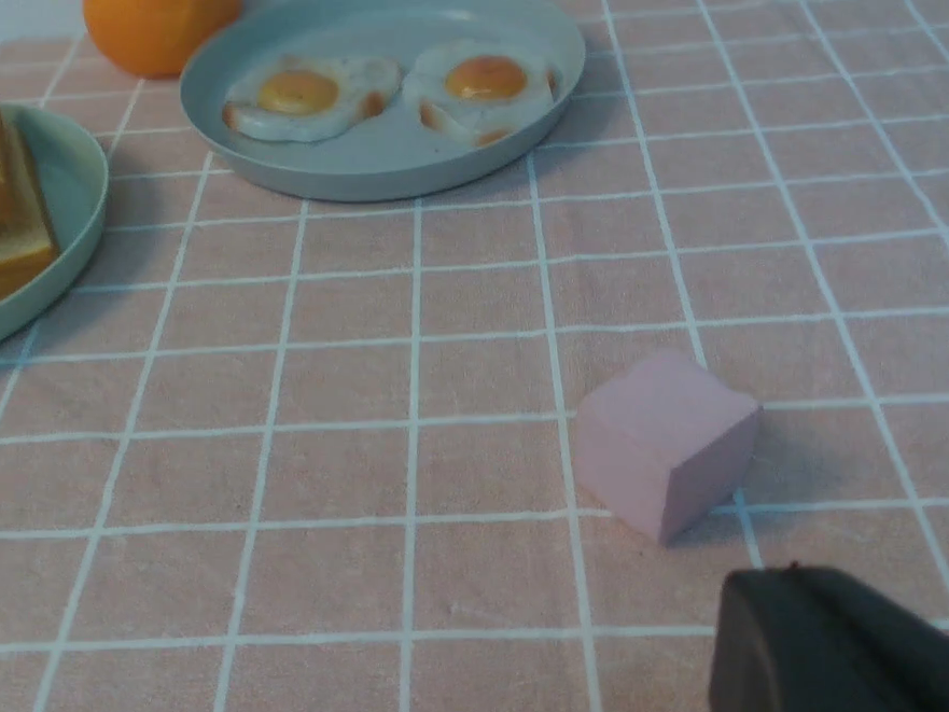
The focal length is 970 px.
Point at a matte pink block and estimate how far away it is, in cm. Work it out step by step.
Position in the image: (663, 437)
Opposite edges: (614, 514), (708, 371)
Apparent size = √((708 - 614)² + (514 - 371)²) = 171 px
Physical size ≈ 4.9 cm
Depth = focal length × physical size / apparent size = 970 × 4.9 / 171 = 27.8 cm
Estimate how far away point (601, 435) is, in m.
0.269
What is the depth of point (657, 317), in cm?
34.8
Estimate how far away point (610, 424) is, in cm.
26.4
